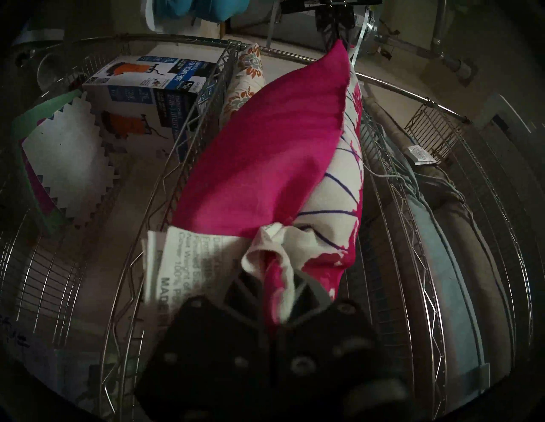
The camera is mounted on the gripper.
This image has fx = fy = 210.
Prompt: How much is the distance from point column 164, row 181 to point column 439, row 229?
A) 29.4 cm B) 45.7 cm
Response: B

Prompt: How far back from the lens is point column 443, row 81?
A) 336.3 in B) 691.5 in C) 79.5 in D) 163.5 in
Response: C

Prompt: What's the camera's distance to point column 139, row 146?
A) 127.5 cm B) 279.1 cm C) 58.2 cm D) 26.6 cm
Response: C

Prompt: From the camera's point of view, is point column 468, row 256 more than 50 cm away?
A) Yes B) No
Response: B

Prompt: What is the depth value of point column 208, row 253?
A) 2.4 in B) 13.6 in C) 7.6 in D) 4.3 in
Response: D

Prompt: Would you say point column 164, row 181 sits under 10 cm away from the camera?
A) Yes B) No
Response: B

